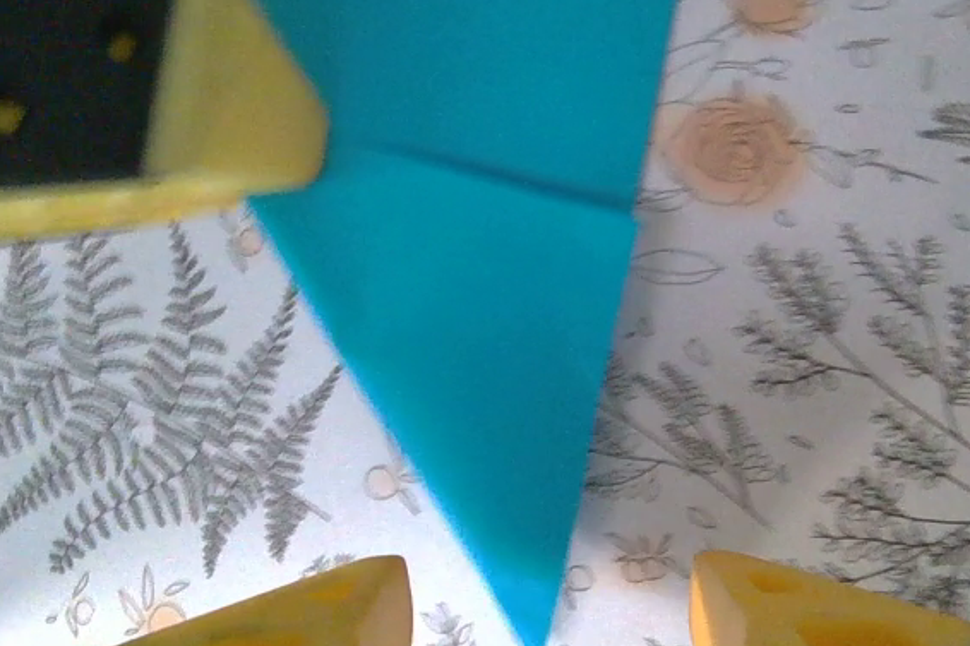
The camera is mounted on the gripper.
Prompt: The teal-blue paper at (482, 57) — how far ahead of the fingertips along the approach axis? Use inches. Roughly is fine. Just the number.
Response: 4

